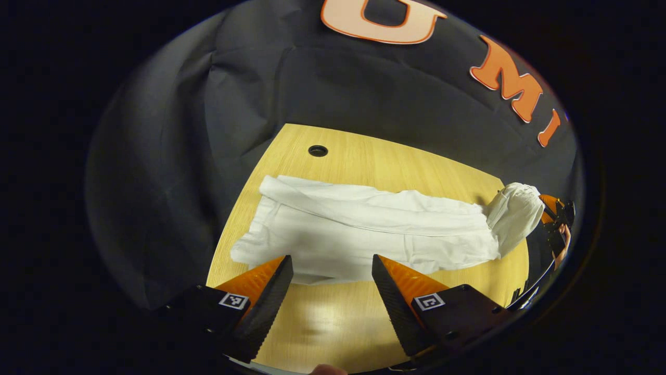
Point (x=278, y=75) appears at a camera distance of 15 in.
Measured from the camera, point (x=466, y=247) is 12 in away.
Of the pair point (x=216, y=205) and point (x=360, y=263), the one farther out is point (x=216, y=205).
From the lens, point (x=304, y=144) is about 20 in away.
The range from the camera to point (x=260, y=282) is 4 in.
